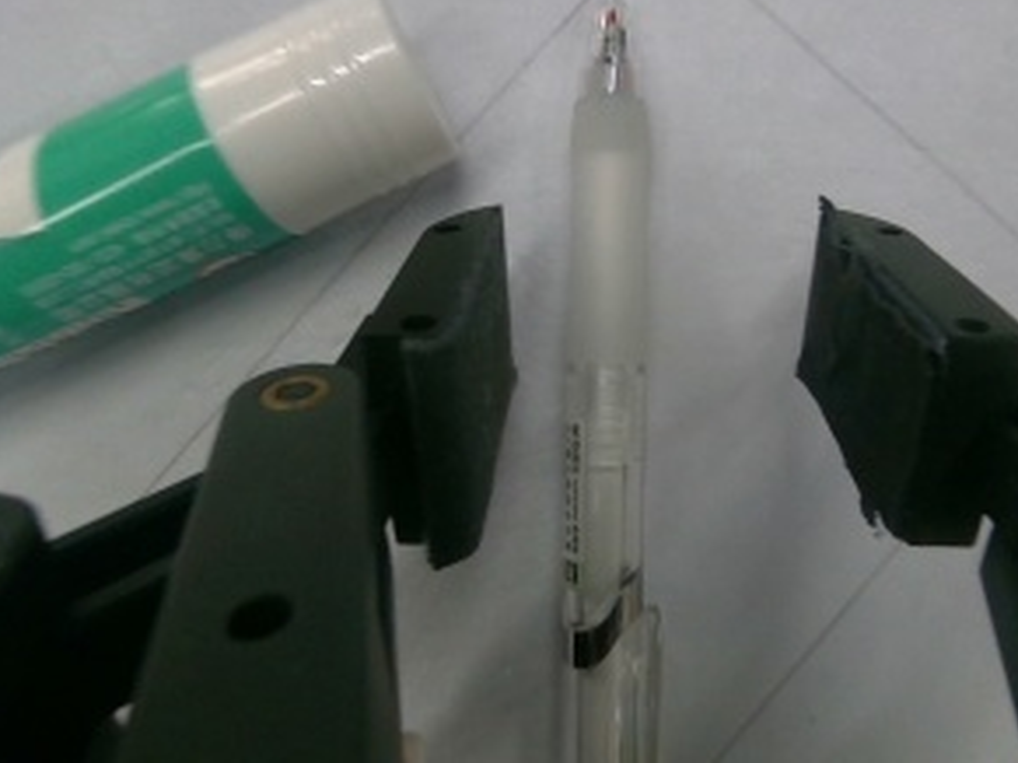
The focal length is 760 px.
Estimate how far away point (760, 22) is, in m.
0.118
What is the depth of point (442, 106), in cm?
11.7
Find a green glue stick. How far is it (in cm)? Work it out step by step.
Position in the image: (292, 124)
Endpoints: (84, 117), (166, 292)
Apparent span = √((166 - 84)² + (292 - 117)²) = 193 px
Real span ≈ 2.3 cm
Distance = focal length × real span / apparent span = 760 × 2.3 / 193 = 9.1 cm
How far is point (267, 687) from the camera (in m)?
0.047
